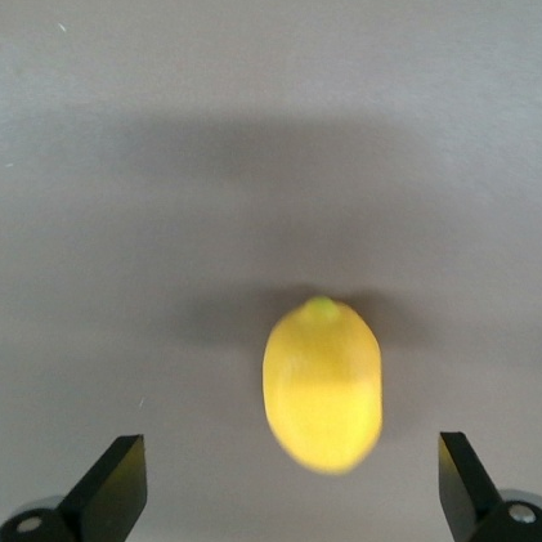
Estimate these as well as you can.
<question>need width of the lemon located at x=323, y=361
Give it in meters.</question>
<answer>0.055 m</answer>
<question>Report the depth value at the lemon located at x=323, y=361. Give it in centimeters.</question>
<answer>22.6 cm</answer>
